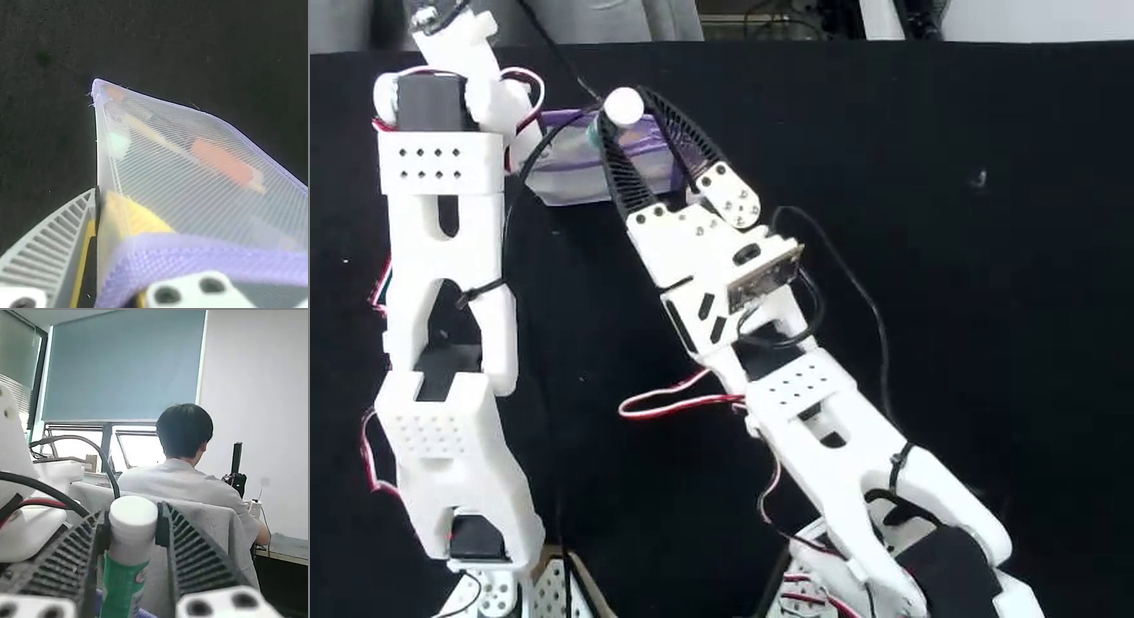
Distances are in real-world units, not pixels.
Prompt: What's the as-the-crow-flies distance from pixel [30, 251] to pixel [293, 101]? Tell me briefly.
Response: Looks like 11.4 inches.

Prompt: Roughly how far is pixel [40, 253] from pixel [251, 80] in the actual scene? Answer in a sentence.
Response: The distance is about 10.2 inches.

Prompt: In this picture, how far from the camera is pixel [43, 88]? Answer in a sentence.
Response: Pixel [43, 88] sits about 9.6 inches away.

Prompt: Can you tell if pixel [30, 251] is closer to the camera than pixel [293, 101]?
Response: yes

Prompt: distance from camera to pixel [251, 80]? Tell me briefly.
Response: Maybe 11.5 inches.

